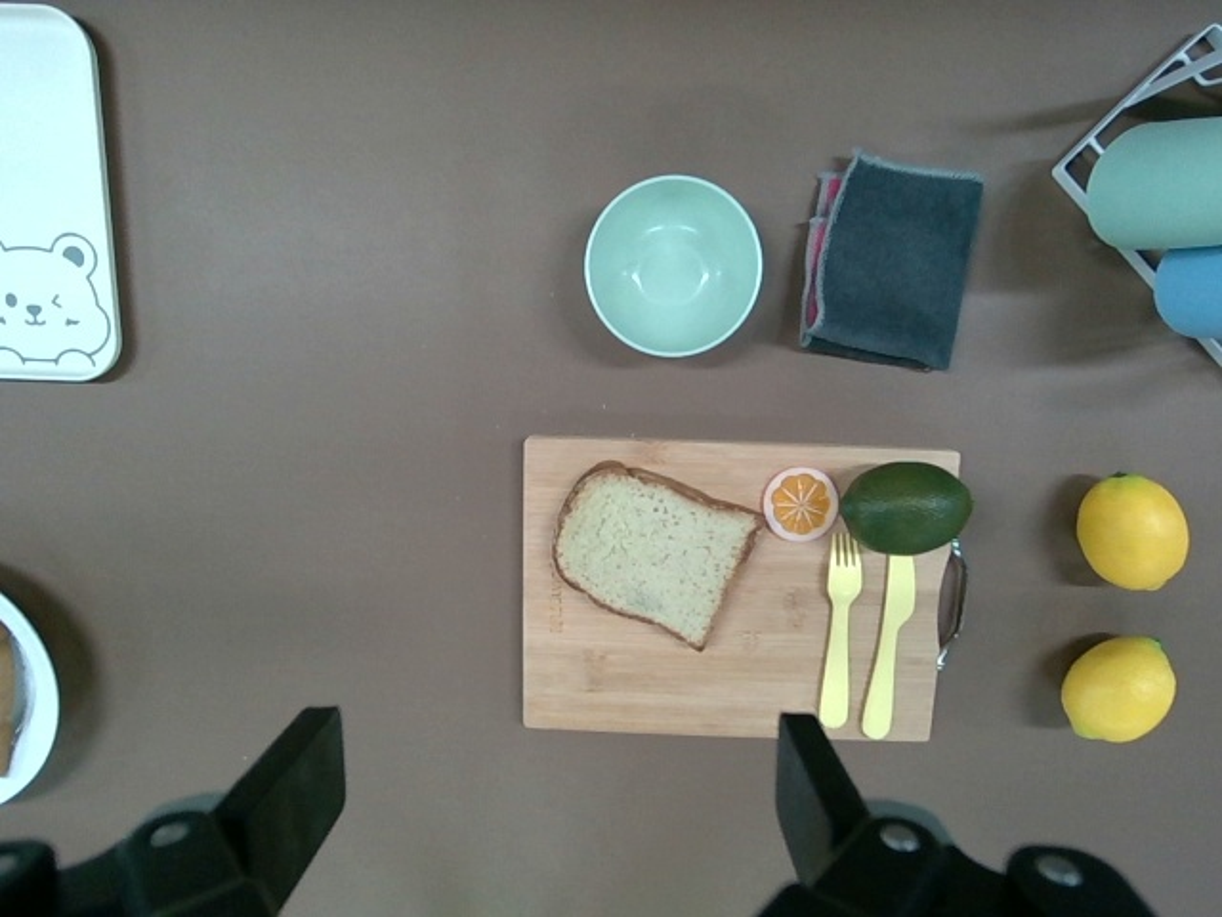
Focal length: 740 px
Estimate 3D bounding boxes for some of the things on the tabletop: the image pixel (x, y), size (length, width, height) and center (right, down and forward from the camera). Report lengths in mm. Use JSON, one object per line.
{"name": "yellow lemon", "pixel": [1131, 530], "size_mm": [84, 61, 54], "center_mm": [378, 52, 541]}
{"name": "folded dark cloth", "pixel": [888, 256], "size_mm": [140, 113, 41], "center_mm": [199, -140, 526]}
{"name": "yellow lemon", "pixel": [1119, 690], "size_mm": [71, 68, 58], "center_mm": [378, 169, 557]}
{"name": "green bowl", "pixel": [673, 266], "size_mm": [119, 118, 47], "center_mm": [44, -135, 531]}

